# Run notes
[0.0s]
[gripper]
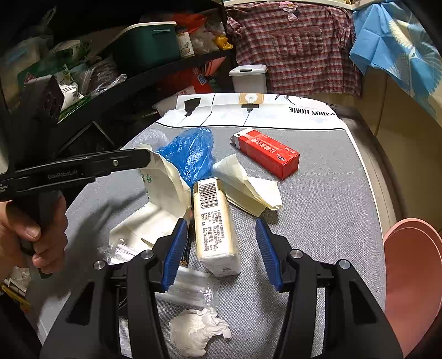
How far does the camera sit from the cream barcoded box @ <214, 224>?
11.9 cm

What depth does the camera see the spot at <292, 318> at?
4.0 cm

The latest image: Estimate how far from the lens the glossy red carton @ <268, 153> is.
21.0 cm

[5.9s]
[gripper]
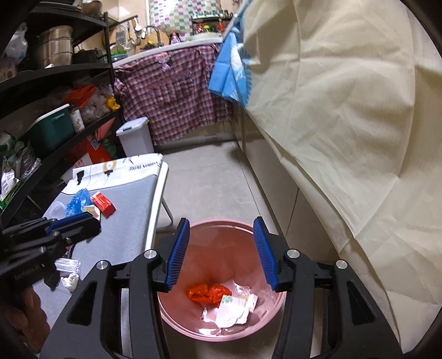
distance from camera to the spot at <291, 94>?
23.1 cm

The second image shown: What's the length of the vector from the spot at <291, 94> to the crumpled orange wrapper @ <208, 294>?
51.2 cm

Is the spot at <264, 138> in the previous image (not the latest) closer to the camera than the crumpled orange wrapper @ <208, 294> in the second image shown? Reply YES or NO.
YES

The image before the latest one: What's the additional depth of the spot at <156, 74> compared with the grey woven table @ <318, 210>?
23.4 cm

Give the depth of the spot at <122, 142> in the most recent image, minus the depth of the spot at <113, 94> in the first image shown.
68.3 cm

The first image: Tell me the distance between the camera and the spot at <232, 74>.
77.2 cm

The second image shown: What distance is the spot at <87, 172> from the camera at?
50.5 cm

